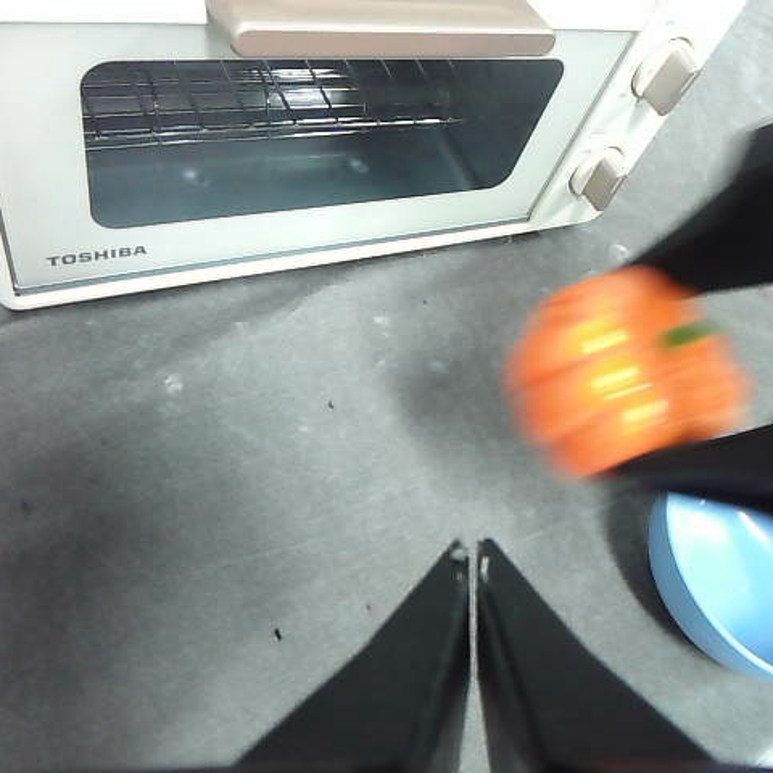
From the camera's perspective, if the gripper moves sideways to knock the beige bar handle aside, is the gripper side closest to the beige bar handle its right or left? left
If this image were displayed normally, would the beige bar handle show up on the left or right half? left
